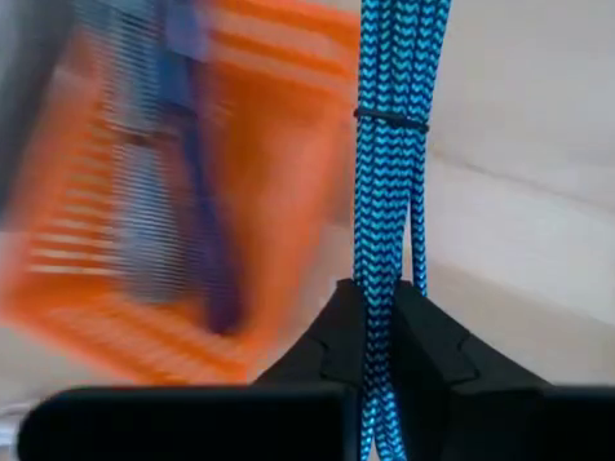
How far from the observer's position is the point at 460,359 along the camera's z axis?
0.065 m

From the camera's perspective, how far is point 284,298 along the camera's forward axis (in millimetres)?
199

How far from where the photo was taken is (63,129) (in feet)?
0.575

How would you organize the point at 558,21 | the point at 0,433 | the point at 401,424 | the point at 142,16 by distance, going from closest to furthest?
1. the point at 401,424
2. the point at 142,16
3. the point at 558,21
4. the point at 0,433

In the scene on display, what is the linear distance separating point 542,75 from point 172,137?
161mm

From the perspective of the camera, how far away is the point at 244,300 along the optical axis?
196mm

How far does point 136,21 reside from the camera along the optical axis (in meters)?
0.158

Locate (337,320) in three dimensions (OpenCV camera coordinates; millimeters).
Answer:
(6, 17, 80)

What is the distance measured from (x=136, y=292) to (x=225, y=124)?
0.090m

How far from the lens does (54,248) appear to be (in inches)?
7.16

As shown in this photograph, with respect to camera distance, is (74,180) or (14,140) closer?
(74,180)

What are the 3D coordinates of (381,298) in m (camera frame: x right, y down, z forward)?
(0.017, 0.016, 0.095)

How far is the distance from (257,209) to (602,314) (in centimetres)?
15.7

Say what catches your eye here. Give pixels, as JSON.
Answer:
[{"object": "blue braided USB cable", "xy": [388, 191]}]

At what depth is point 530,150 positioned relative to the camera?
0.582 feet

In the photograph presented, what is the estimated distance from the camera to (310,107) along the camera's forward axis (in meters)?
0.203

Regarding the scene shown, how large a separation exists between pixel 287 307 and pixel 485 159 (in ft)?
0.370
